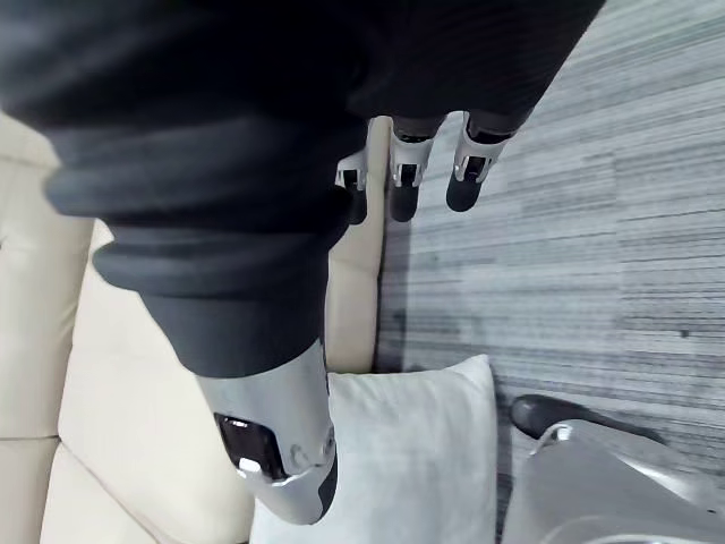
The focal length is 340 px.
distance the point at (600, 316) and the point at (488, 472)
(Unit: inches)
Straight line: 11 inches.

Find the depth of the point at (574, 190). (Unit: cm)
The point at (574, 190) sits about 57 centimeters away.

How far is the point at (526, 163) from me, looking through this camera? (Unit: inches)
Depth: 25 inches.

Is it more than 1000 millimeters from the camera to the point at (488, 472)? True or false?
False

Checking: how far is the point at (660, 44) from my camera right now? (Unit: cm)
Estimated at 54 centimeters.

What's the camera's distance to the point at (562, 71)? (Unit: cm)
Its depth is about 62 centimeters.

